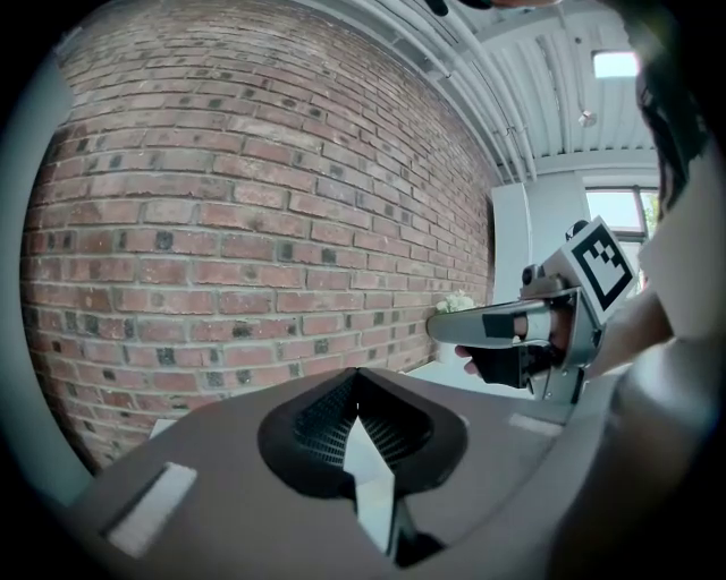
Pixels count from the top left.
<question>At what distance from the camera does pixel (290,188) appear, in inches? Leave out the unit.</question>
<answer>14.0</answer>
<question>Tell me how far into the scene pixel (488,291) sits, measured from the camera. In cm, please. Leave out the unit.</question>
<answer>125.2</answer>
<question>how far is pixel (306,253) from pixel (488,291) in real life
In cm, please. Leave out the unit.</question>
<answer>148.2</answer>
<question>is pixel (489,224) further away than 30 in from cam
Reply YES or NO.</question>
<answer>YES</answer>
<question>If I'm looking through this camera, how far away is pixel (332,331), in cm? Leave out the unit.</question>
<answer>45.3</answer>
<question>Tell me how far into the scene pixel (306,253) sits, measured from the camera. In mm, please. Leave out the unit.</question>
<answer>395</answer>
